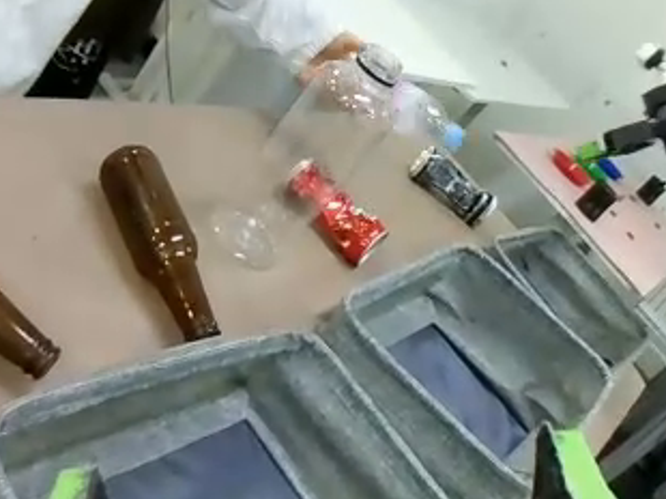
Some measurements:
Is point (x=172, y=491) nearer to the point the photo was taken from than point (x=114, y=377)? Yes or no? No.
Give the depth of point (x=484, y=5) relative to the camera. 3.581 metres.
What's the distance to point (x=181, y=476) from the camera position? 0.496 metres.
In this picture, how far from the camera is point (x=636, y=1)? 3.728 metres.
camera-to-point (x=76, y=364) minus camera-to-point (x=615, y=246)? -1.665 metres.
